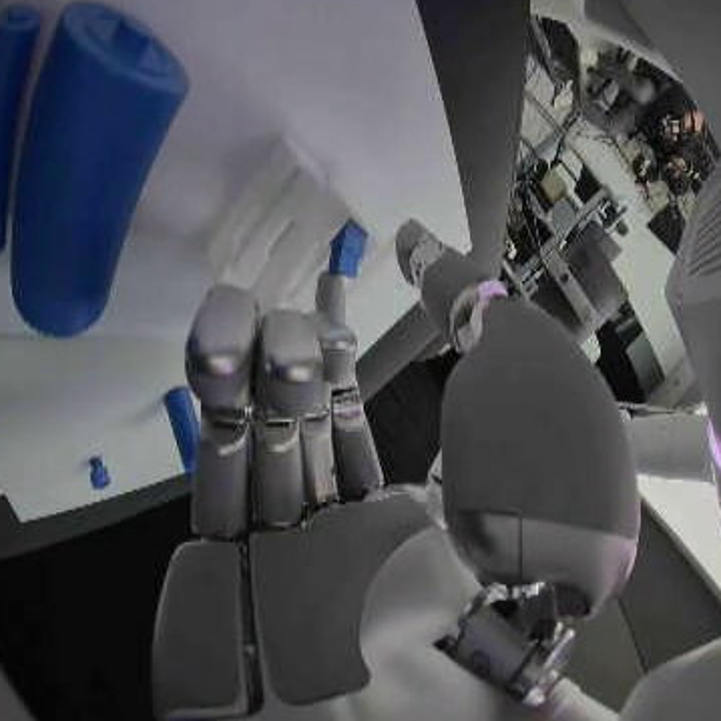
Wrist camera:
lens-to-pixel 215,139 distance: 7.5 cm
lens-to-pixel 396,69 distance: 8.7 cm
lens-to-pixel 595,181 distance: 84.8 cm
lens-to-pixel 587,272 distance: 93.4 cm
